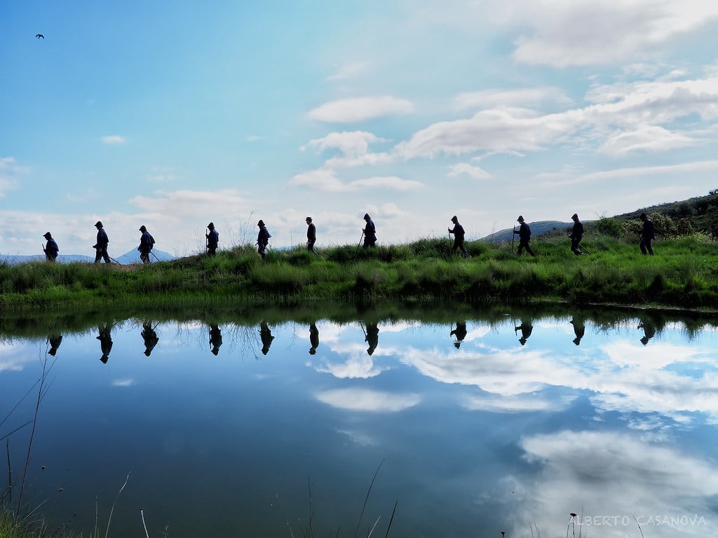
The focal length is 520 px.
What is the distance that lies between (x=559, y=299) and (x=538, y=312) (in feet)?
6.59

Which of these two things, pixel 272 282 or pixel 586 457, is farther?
pixel 272 282

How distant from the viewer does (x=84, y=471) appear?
523cm

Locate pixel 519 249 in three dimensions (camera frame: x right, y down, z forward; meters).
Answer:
(6.92, -0.83, 22.27)

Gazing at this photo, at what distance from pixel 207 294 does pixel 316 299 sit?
13.6 ft

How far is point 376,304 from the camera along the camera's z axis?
662 inches

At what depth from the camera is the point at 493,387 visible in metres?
7.79

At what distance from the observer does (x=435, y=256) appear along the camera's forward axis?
74.7ft

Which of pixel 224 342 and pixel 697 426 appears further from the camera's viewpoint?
pixel 224 342

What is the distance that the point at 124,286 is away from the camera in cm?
1920

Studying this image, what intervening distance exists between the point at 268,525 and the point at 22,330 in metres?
12.0

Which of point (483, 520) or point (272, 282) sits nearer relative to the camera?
point (483, 520)

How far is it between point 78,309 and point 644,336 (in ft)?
53.3

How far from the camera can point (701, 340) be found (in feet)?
34.1

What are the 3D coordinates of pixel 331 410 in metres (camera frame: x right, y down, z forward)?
(-0.37, 1.92, 7.00)

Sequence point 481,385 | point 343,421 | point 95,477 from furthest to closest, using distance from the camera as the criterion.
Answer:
point 481,385 > point 343,421 > point 95,477

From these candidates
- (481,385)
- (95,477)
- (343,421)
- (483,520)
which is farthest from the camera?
(481,385)

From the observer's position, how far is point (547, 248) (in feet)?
75.7

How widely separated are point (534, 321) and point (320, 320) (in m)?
5.63

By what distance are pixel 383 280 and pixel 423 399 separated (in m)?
11.3

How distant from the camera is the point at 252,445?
5.79 m

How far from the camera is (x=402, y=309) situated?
1551 cm

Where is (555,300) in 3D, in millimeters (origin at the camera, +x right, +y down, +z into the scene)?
(6010, 953, 15820)
